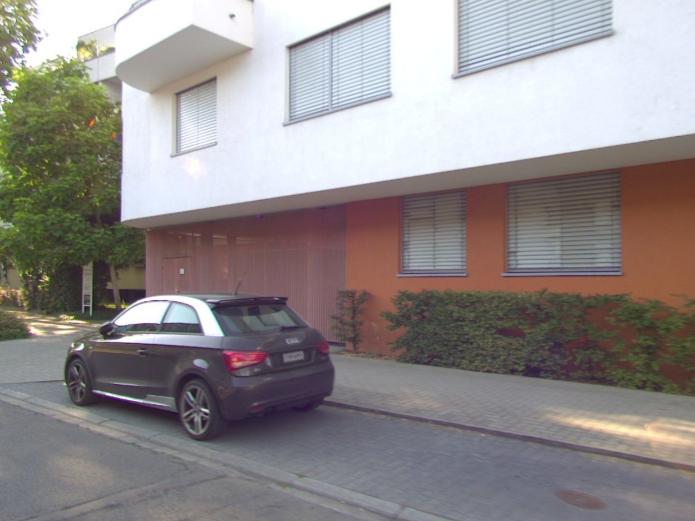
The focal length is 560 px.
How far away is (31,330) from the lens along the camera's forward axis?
1780cm

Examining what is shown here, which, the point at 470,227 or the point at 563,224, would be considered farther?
the point at 470,227

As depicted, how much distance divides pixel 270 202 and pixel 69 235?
9.99 metres

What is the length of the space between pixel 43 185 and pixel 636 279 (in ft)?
61.6

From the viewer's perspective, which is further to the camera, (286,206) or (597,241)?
(286,206)

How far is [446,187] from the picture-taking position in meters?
10.0

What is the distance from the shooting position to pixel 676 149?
724 centimetres

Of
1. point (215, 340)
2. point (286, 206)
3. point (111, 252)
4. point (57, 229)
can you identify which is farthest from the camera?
point (111, 252)

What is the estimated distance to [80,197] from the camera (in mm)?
20396

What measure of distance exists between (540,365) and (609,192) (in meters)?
2.80

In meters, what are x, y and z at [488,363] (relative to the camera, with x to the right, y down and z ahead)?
(2.26, 1.60, 8.76)

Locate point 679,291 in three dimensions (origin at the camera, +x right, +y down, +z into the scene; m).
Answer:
(4.65, 0.41, 7.65)

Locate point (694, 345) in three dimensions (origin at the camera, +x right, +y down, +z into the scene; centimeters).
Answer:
(445, 105, 699)

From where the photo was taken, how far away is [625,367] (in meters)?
7.90

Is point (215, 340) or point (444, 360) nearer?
point (215, 340)

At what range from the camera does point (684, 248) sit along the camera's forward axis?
25.1ft

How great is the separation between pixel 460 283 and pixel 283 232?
4992mm

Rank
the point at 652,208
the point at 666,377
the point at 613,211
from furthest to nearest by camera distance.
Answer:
the point at 613,211 > the point at 652,208 > the point at 666,377

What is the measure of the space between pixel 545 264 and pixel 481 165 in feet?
7.16

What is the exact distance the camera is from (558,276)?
8820 mm

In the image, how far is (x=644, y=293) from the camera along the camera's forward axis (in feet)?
26.2

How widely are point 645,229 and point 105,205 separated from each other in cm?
1669

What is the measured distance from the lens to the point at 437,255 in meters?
10.6
